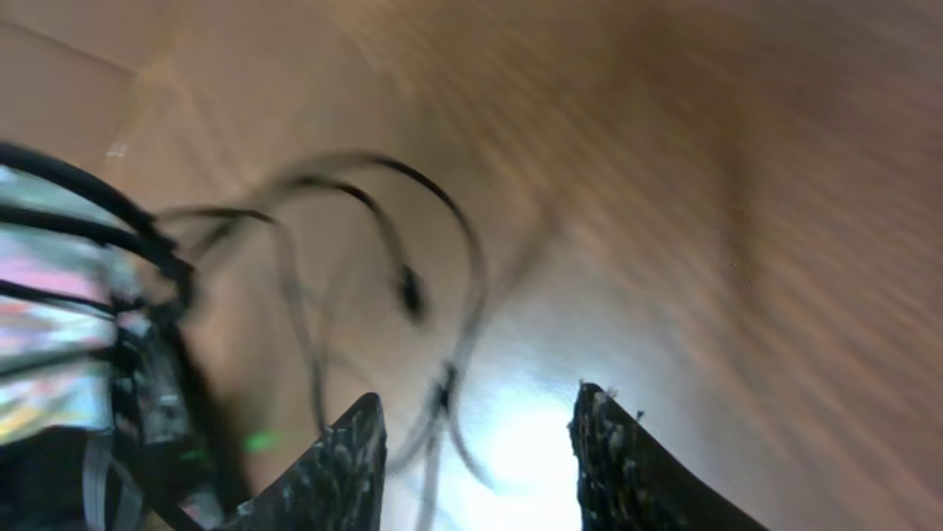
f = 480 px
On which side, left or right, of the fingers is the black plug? left
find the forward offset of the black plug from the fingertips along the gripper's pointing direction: approx. 0.263 meters
